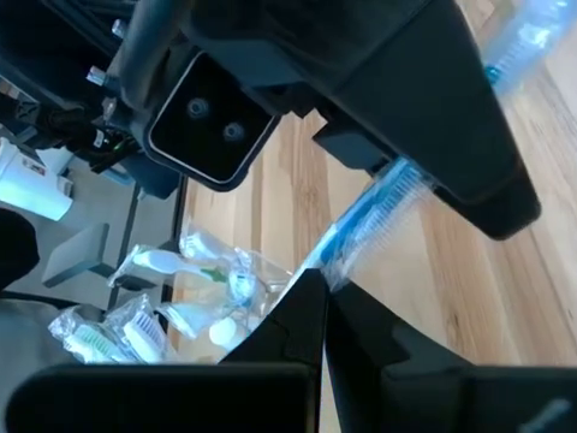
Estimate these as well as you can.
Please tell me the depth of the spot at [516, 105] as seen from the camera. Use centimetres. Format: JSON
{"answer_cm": 33.8}
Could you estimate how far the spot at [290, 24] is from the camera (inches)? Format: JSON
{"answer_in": 3.4}
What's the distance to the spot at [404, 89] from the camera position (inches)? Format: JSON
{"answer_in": 2.9}
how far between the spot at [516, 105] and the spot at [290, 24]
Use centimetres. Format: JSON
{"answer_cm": 32.5}
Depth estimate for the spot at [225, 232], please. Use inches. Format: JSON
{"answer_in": 19.1}
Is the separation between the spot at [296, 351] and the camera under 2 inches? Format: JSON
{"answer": false}
